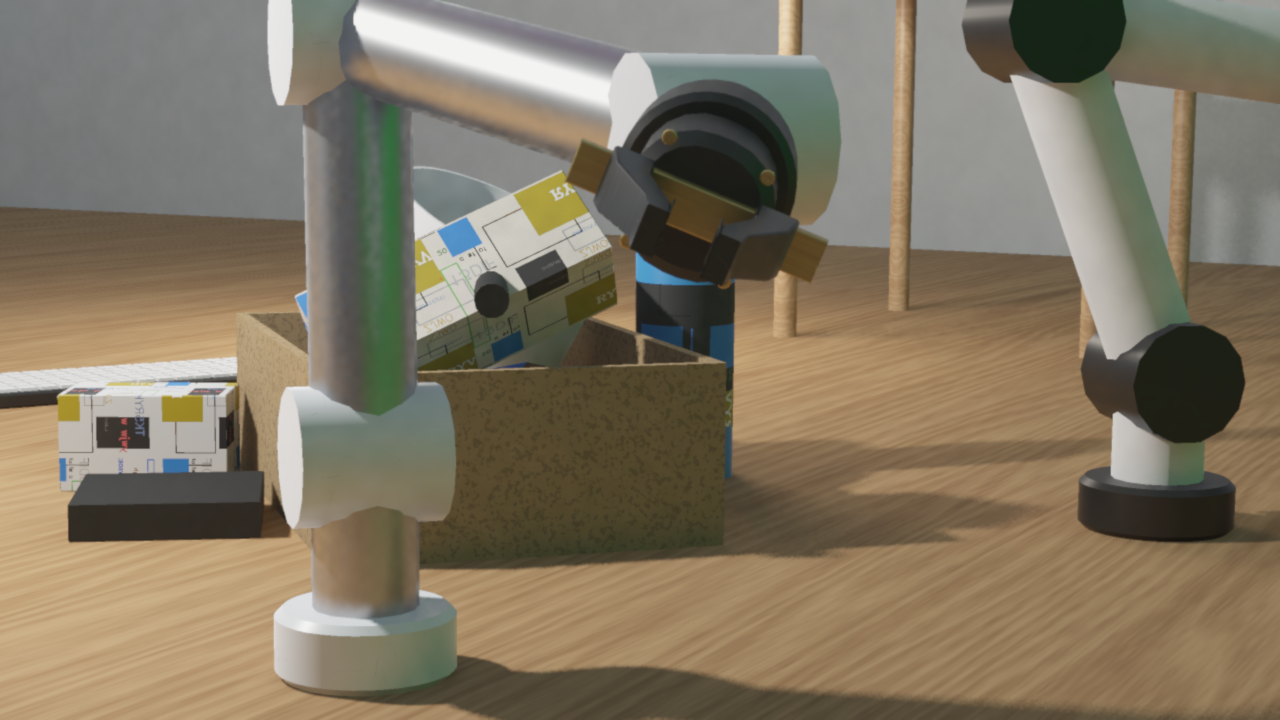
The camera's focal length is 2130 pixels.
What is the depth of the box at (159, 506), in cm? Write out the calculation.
Physical size ≈ 12.5 cm
Edges: (68, 508), (264, 505)
Size in pixels = √((264 - 68)² + (508 - 505)²) = 196 px
Distance = focal length × physical size / size in pixels = 2130 × 12.5 / 196 = 135.8 cm
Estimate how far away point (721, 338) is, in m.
1.610
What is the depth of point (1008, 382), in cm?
219.6
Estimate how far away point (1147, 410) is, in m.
1.405
